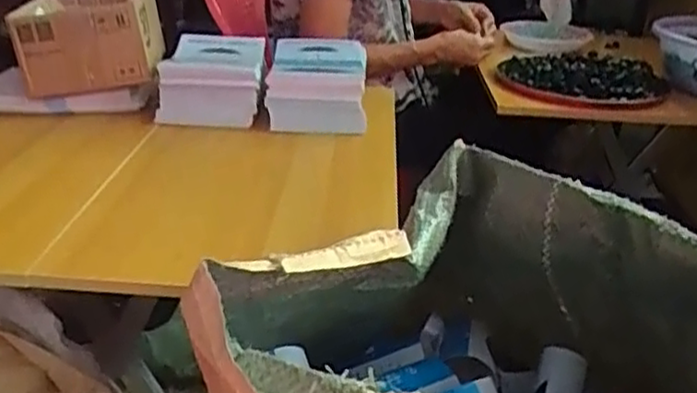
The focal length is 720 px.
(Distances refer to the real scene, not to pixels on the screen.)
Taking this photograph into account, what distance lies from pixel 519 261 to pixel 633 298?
9.5 centimetres

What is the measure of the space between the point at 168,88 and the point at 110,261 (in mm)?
283

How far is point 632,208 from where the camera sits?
0.458m

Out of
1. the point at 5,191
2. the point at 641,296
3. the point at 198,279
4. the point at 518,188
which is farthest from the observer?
the point at 5,191

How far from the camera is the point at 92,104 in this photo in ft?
3.040

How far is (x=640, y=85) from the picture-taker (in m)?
1.268

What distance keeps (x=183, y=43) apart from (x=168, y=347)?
54.6cm

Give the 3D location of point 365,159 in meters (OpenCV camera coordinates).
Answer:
(0.023, -0.051, 0.986)

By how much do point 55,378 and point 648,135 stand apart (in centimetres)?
123.0

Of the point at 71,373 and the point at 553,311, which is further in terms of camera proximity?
the point at 71,373

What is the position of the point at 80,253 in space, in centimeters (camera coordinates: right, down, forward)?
(-26.0, 5.5, 69.8)

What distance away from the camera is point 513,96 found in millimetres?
1278

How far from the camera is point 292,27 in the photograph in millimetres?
1444

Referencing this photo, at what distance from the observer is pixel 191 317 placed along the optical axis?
38.0cm

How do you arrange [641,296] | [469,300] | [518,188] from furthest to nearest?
[469,300] > [518,188] > [641,296]

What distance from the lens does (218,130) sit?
0.918m

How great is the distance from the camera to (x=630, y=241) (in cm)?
46.0

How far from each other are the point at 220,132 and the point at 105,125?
0.185 m

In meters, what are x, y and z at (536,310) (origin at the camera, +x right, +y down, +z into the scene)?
(0.156, 0.094, 0.596)

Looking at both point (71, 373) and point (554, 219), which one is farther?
point (71, 373)

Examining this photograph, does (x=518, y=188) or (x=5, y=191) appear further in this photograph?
(x=5, y=191)

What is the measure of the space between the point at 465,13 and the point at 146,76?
865 millimetres

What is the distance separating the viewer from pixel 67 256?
27.34 inches
